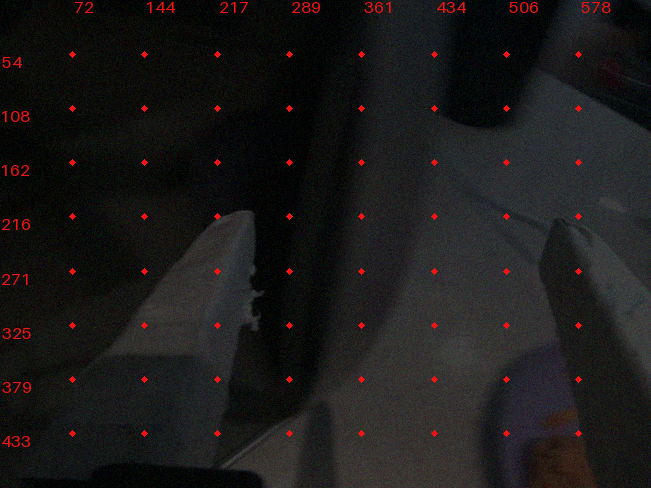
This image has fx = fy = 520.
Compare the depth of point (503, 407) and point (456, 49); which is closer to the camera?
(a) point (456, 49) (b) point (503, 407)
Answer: b
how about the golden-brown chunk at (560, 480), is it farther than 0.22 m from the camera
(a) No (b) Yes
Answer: b
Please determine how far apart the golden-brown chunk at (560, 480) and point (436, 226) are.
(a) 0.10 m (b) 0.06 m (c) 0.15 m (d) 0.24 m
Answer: d
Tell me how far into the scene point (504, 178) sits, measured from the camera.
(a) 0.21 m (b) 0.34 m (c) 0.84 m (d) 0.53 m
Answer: d
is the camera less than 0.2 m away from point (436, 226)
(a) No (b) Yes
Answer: a
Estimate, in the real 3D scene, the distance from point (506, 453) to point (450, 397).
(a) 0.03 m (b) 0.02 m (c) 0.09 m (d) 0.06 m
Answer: d
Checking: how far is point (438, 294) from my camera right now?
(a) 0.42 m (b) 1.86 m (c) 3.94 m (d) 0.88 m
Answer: a
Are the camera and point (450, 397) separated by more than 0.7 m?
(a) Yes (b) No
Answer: b
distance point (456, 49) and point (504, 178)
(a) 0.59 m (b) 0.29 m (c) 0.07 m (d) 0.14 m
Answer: d
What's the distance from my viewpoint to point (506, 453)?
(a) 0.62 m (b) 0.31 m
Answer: b
